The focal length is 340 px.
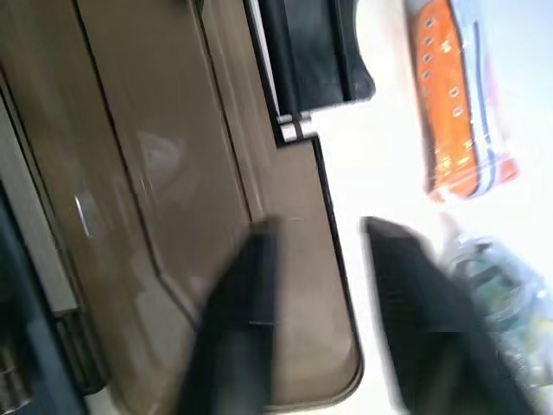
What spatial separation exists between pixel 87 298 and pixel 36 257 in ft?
0.065

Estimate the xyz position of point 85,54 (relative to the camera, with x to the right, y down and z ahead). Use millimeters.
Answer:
(-56, -45, 100)

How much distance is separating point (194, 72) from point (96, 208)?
53 millimetres

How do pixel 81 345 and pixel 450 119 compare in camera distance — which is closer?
pixel 81 345

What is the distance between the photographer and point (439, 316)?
6.1 cm

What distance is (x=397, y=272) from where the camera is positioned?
0.070 m

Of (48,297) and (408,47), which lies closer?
(48,297)

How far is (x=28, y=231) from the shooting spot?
10.1 centimetres

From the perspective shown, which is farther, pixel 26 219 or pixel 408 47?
pixel 408 47

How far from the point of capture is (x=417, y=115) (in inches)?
12.34

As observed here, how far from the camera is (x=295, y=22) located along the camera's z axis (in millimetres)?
83

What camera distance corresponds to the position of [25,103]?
0.099m

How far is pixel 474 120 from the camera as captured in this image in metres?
0.305

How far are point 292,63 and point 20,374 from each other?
0.112m

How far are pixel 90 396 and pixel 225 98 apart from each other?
107mm

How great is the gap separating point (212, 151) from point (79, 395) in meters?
0.089

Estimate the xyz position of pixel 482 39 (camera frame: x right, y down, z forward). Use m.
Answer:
(0.183, -0.146, 0.295)

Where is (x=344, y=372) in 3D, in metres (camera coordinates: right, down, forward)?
(0.024, 0.056, 0.115)

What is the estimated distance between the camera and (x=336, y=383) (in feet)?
0.379

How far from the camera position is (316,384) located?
4.51 inches

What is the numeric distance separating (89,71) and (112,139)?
21mm
